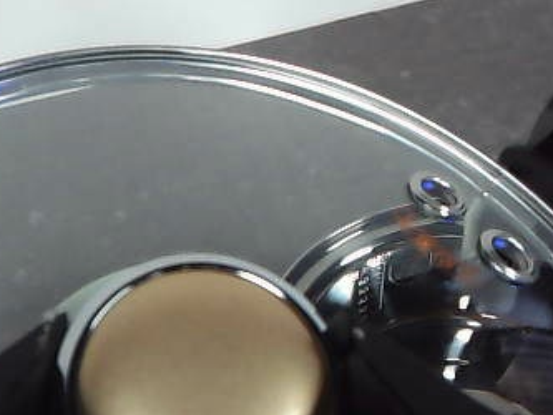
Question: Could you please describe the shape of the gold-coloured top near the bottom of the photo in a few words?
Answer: Round, like a disc

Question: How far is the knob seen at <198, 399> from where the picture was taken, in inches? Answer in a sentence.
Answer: From the viewpoint of this photo, the knob seen at <198, 399> is 4.1 inches away.

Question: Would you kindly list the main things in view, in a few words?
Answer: Glass lid, gold-topped knob, shiny metal item, grey surface

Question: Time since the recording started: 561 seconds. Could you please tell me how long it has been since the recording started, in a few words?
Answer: 561 seconds

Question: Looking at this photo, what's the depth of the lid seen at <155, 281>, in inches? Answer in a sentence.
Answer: The lid seen at <155, 281> sits 4.5 inches from the camera.

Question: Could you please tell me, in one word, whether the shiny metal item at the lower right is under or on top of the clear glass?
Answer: Under

